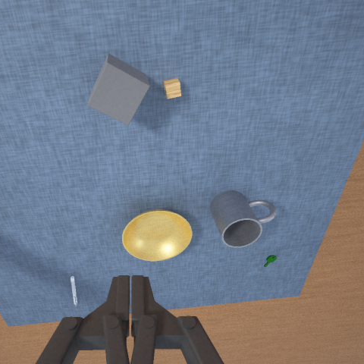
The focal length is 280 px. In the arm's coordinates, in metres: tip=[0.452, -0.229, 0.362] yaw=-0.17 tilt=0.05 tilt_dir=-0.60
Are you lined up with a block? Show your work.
Block: at (118, 89)
Spot straight below the gripper: (122, 93)
Error right in the picture ≈ -0.005 m
Error up in the picture ≈ 0.004 m
Picture right, in the arm's axes = (cos(yaw), sin(yaw)) = (cos(-0.17), sin(-0.17)) = (0.986, -0.169)
Picture up, in the arm's axes = (-sin(yaw), cos(yaw)) = (0.169, 0.986)
Move = error right · picture right + error up · picture up = -0.005 · (0.986, -0.169) + 0.004 · (0.169, 0.986) = (-0.004, 0.005) m
New position = tip + move = (0.452, -0.229) + (-0.004, 0.005) = (0.448, -0.224) m
Length of the move = √((-0.004)² + 0.005²) = 0.006 m
Lined up (within 0.02 m)? 0.006 < 0.02, so yes
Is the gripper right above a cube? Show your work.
Cube: at (172, 88)
Spot straight below the gripper: (122, 93)
Error right in the picture ≈ 0.069 m
Error up in the picture ≈ -0.004 m
Picture right, in the arm's axes = (cos(yaw), sin(yaw)) = (cos(-0.17), sin(-0.17)) = (0.986, -0.169)
Picture up, in the arm's axes = (-sin(yaw), cos(yaw)) = (0.169, 0.986)
Move = error right · picture right + error up · picture up = 0.069 · (0.986, -0.169) + (-0.004) · (0.169, 0.986) = (0.067, -0.016) m
New position = tip + move = (0.452, -0.229) + (0.067, -0.016) = (0.519, -0.245) m
Length of the move = √(0.067² + (-0.016)²) = 0.069 m
Lined up (within 0.02 m)? 0.069 ≥ 0.02, so no
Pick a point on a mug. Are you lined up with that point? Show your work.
Mug: at (237, 210)
Spot straight below the gripper: (122, 93)
Error right in the picture ≈ 0.191 m
Error up in the picture ≈ -0.197 m
Picture right, in the arm's axes = (cos(yaw), sin(yaw)) = (cos(-0.17), sin(-0.17)) = (0.986, -0.169)
Picture up, in the arm's axes = (-sin(yaw), cos(yaw)) = (0.169, 0.986)
Move = error right · picture right + error up · picture up = 0.191 · (0.986, -0.169) + (-0.197) · (0.169, 0.986) = (0.155, -0.227) m
New position = tip + move = (0.452, -0.229) + (0.155, -0.227) = (0.607, -0.456) m
Length of the move = √(0.155² + (-0.227)²) = 0.275 m
Lined up (within 0.02 m)? 0.275 ≥ 0.02, so no
